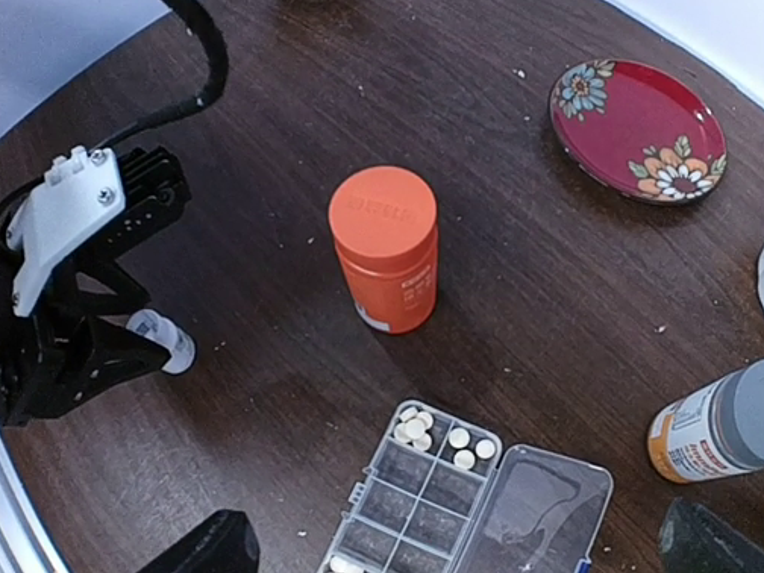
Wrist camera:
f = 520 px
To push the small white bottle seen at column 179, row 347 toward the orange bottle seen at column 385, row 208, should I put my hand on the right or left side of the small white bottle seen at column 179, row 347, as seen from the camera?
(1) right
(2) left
2
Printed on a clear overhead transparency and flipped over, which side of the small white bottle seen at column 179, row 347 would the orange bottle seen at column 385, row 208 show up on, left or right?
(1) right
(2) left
2
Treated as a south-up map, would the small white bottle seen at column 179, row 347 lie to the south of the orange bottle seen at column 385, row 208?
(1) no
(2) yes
1
